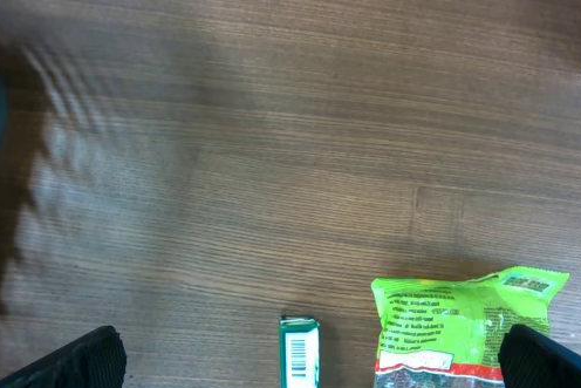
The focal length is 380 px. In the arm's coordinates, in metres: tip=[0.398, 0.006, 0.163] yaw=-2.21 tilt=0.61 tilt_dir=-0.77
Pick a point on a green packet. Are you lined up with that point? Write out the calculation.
Green packet: at (299, 327)
Spot straight below the gripper: (289, 295)
Error right in the picture ≈ 0.005 m
Error up in the picture ≈ -0.016 m
Picture right, in the arm's axes = (cos(yaw), sin(yaw)) = (cos(-2.21), sin(-2.21)) = (-0.597, -0.803)
Picture up, in the arm's axes = (-sin(yaw), cos(yaw)) = (0.803, -0.597)
Move = error right × picture right + error up × picture up = 0.005 × (-0.597, -0.803) + (-0.016) × (0.803, -0.597) = (-0.016, 0.006) m
New position = tip + move = (0.398, 0.006) + (-0.016, 0.006) = (0.382, 0.012) m
Length of the move = √((-0.016)² + 0.006²) = 0.017 m
Lined up (within 0.02 m)? 0.017 < 0.02, so yes
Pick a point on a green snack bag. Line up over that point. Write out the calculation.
Green snack bag: at (448, 318)
Spot straight below the gripper: (289, 295)
Error right in the picture ≈ 0.099 m
Error up in the picture ≈ -0.011 m
Picture right, in the arm's axes = (cos(yaw), sin(yaw)) = (cos(-2.21), sin(-2.21)) = (-0.597, -0.803)
Picture up, in the arm's axes = (-sin(yaw), cos(yaw)) = (0.803, -0.597)
Move = error right × picture right + error up × picture up = 0.099 × (-0.597, -0.803) + (-0.011) × (0.803, -0.597) = (-0.068, -0.073) m
New position = tip + move = (0.398, 0.006) + (-0.068, -0.073) = (0.330, -0.067) m
Length of the move = √((-0.068)² + (-0.073)²) = 0.100 m
Lined up before moving (within 0.02 m)? 0.100 ≥ 0.02, so no
